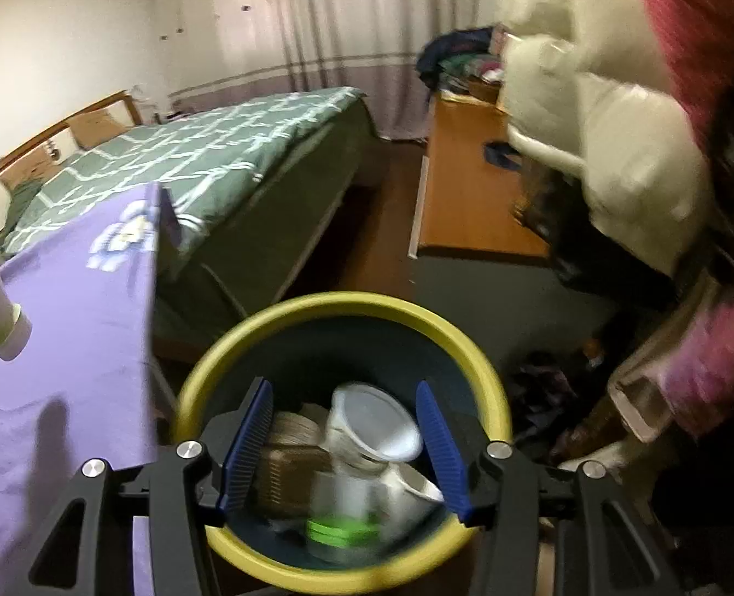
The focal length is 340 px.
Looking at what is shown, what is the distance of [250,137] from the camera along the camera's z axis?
1132 mm

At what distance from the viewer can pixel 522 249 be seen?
52.5 centimetres

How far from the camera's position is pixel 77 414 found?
155 mm

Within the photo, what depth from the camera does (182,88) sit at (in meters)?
2.494

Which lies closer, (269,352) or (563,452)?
(269,352)

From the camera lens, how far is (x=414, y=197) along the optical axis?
6.409 feet

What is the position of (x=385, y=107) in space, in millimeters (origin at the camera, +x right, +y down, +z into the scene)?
(177, -1546, 2429)

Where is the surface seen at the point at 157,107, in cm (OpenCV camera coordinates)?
(-200.5, -188.9, 243.1)

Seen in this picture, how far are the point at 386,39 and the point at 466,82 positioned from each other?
1.084 m

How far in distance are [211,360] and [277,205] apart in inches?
31.26

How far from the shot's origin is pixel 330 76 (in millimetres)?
2348

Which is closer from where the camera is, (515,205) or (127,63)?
(515,205)

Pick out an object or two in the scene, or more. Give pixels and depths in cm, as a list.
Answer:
- bin (347, 303): 28.6 cm
- white cup (374, 426): 29.2 cm
- green-lidded container (343, 533): 20.3 cm

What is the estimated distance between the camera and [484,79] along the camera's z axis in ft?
4.576

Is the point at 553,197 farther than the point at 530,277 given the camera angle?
No

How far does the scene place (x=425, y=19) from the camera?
1.896m

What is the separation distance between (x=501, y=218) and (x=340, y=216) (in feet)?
4.411

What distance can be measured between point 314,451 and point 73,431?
0.196 m
